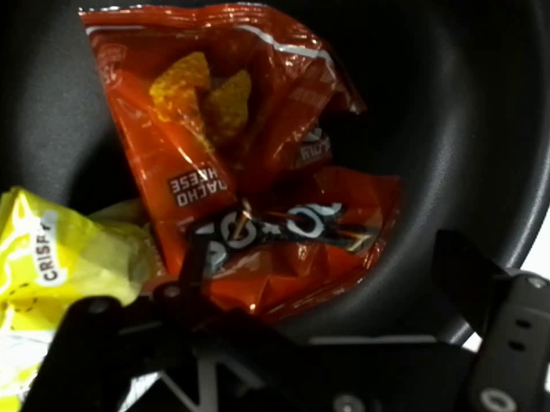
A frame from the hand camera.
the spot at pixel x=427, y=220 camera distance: 260 millimetres
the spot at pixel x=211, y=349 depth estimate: 89 millimetres
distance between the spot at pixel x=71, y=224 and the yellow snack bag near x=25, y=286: 23 millimetres
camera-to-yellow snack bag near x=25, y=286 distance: 124 millimetres
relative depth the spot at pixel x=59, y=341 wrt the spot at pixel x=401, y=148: -155 millimetres
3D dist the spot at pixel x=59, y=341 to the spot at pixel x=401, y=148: 206 millimetres
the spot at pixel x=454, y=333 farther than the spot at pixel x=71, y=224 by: 104 millimetres
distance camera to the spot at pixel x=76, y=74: 180 millimetres
